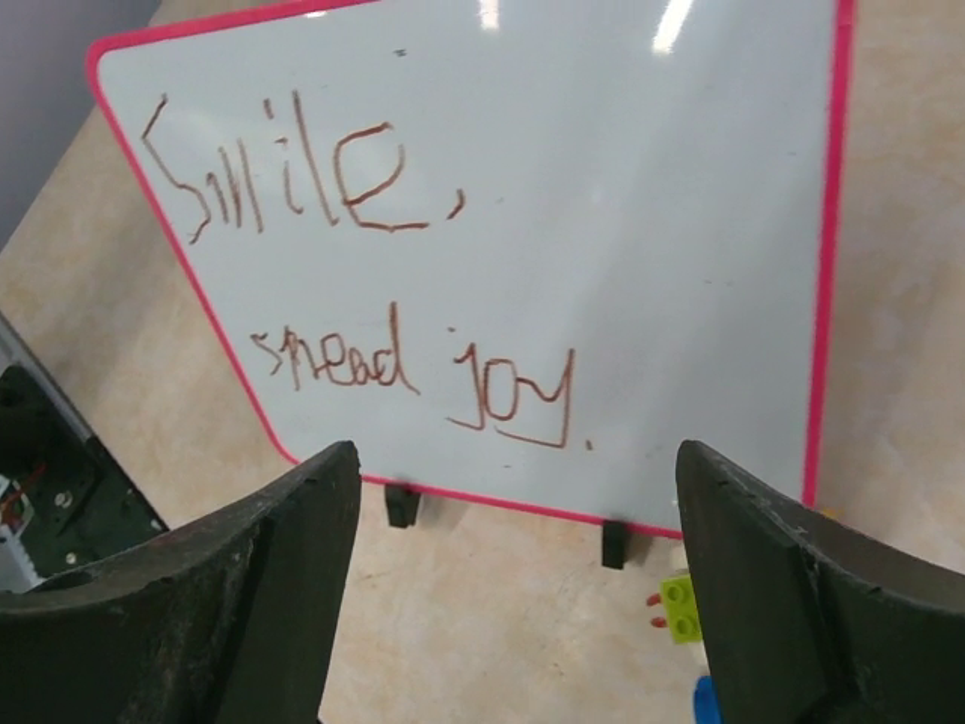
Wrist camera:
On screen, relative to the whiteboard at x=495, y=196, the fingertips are lower.
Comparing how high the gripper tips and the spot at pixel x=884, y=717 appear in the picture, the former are higher.
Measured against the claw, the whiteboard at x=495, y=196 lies left.
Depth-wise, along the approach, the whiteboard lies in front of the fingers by 0.15m.
